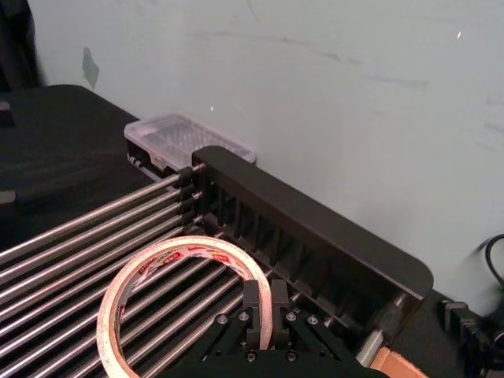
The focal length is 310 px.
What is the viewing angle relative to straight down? 54°
